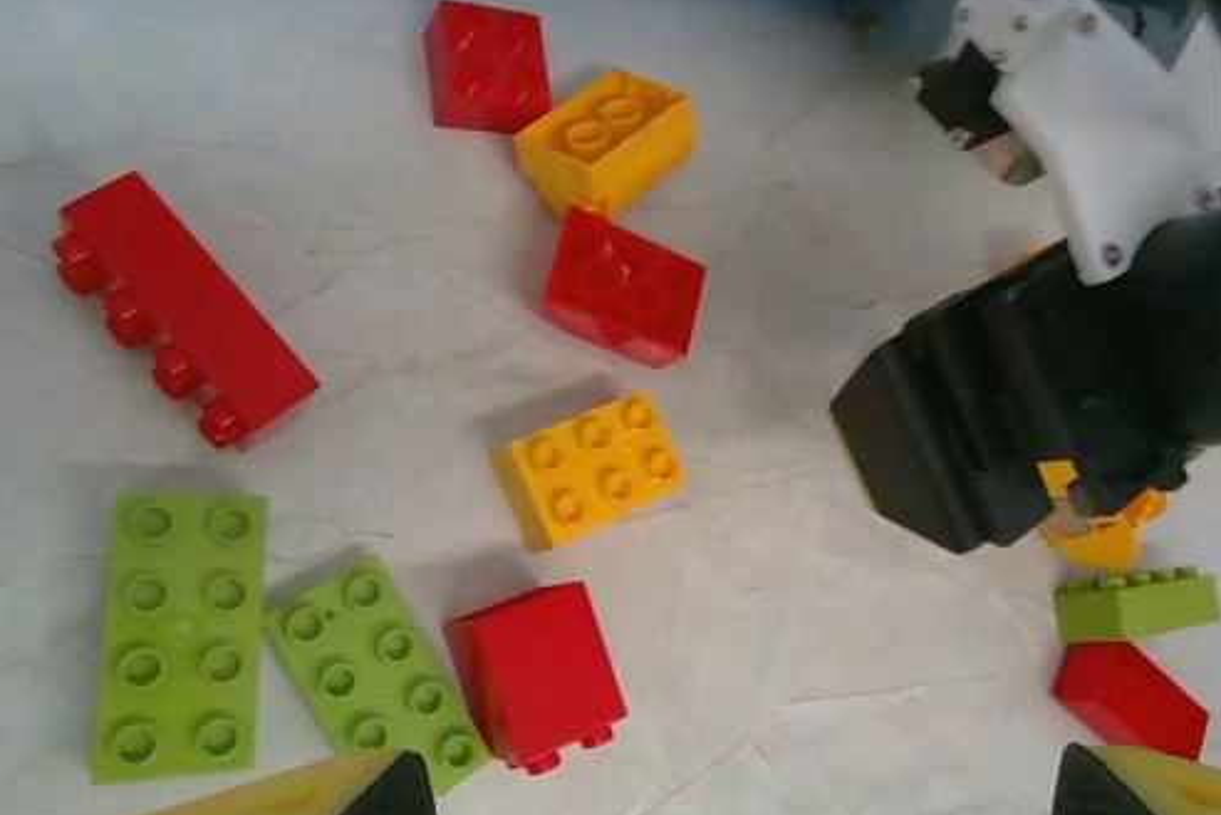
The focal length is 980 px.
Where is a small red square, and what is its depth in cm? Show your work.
Location: (533, 662)
Endpoints: (512, 601), (562, 749)
Apparent span = √((562 − 512)² + (749 − 601)²) = 156 px
Physical span ≈ 4.0 cm
Distance from the camera = focal length × physical span / apparent span = 980 × 4.0 / 156 = 25.1 cm
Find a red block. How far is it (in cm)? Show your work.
Location: (125, 248)
Endpoints: (77, 200), (272, 421)
Apparent span = √((272 − 77)² + (421 − 200)²) = 295 px
Physical span ≈ 6.3 cm
Distance from the camera = focal length × physical span / apparent span = 980 × 6.3 / 295 = 20.9 cm
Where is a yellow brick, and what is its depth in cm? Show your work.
Location: (578, 476)
Endpoints: (510, 505), (667, 436)
Apparent span = √((667 − 510)² + (505 − 436)²) = 171 px
Physical span ≈ 5.0 cm
Distance from the camera = focal length × physical span / apparent span = 980 × 5.0 / 171 = 28.7 cm
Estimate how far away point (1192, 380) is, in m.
0.218
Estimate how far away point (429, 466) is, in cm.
27.4
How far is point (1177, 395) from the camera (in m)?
0.224
